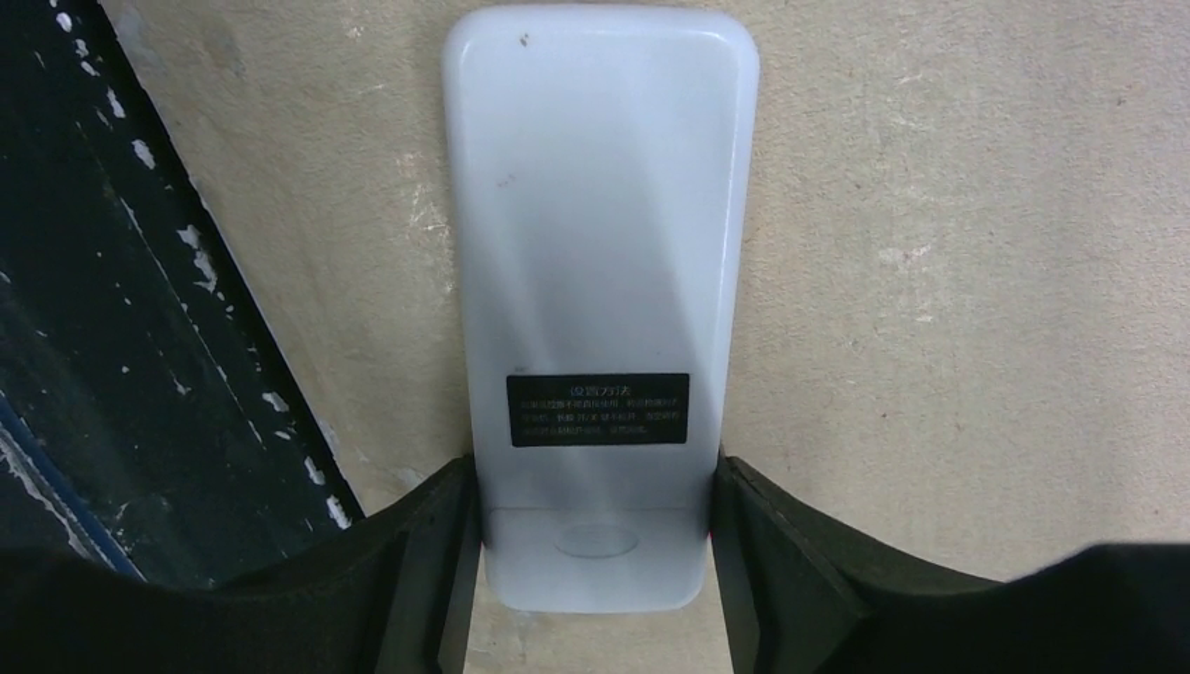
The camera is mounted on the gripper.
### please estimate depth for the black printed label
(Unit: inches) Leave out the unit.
5

